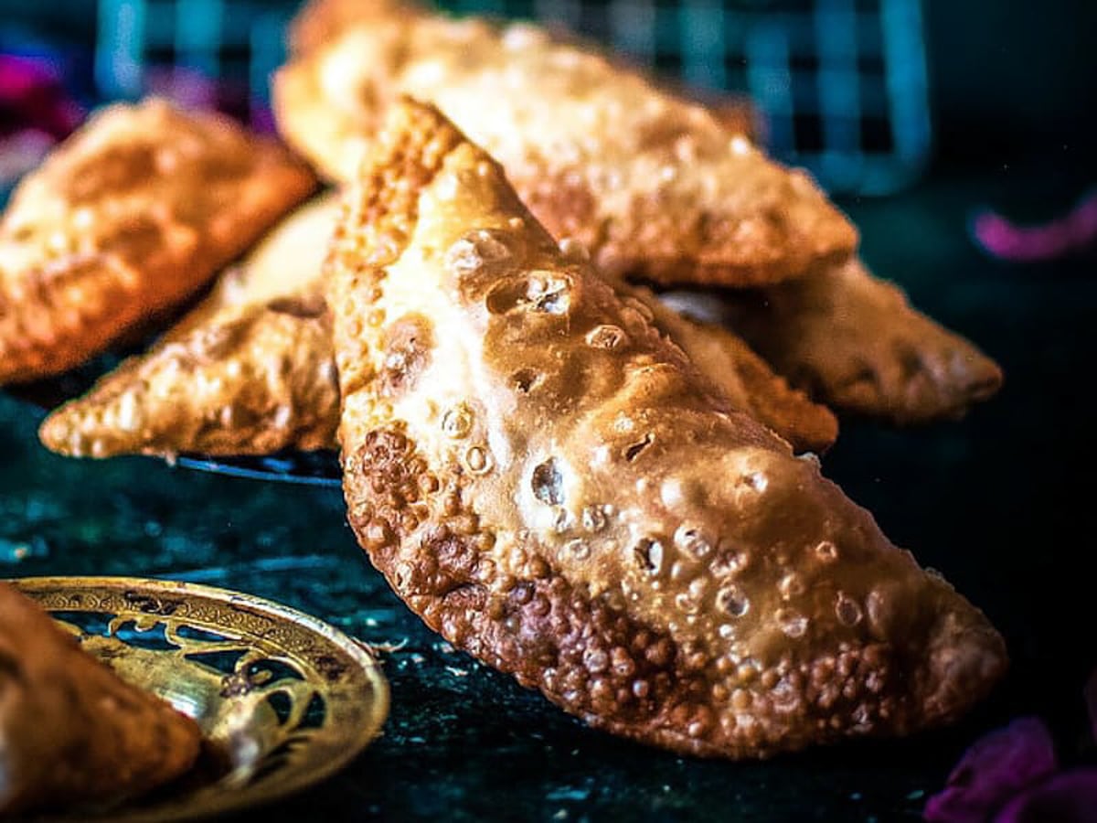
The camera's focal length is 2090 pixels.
Can you estimate how long the crescent-shaped pastry near (291, 371) is in cm?
12.9 centimetres
